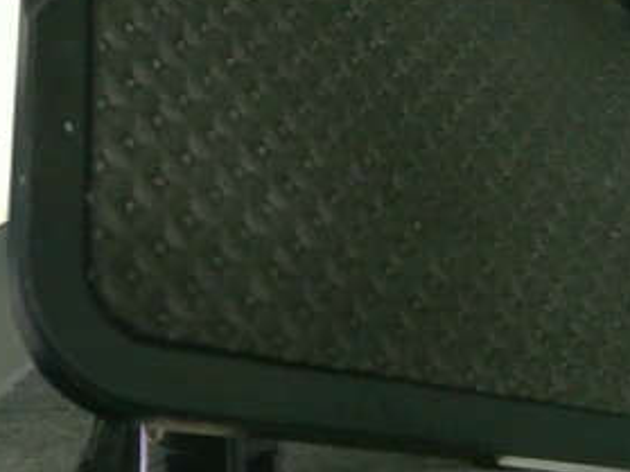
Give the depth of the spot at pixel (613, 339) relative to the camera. 3.1 in
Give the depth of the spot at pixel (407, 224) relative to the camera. 2.7 in
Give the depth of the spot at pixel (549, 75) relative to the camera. 3.6 in
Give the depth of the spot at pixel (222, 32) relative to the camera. 2.5 in
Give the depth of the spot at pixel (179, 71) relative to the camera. 2.4 in
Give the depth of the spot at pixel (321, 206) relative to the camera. 2.6 in
